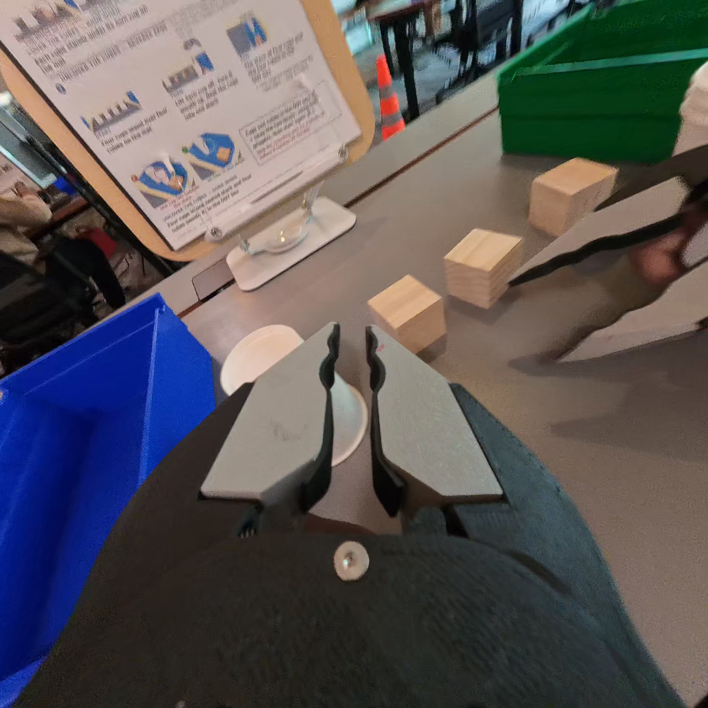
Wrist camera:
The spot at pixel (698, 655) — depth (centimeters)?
Depth: 14.4 centimeters.
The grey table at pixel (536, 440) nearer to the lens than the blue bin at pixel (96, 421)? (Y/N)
Y
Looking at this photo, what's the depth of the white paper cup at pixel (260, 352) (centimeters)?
Looks like 21.1 centimeters.
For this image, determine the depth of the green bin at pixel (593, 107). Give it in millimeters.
The depth is 348 millimeters.
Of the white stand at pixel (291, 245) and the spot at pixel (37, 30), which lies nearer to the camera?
The spot at pixel (37, 30), I think.
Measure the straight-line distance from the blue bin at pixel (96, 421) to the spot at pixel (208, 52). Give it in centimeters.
Around 46.7 centimeters, point to point.
